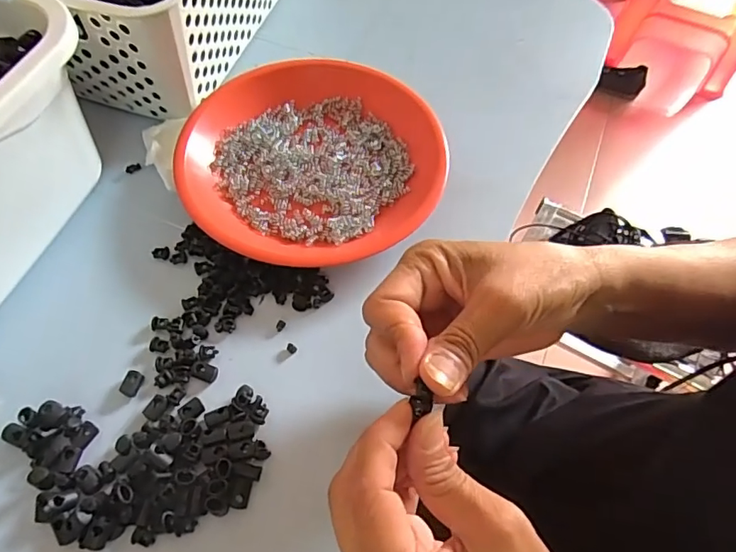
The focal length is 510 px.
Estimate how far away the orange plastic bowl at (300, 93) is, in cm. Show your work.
Endpoints: (172, 163), (449, 163)
Physical size ~ 20.9 cm
Size in pixels = 449 - 172 = 277 px
Depth = focal length * physical size / size in pixels = 510 * 20.9 / 277 = 38.5 cm
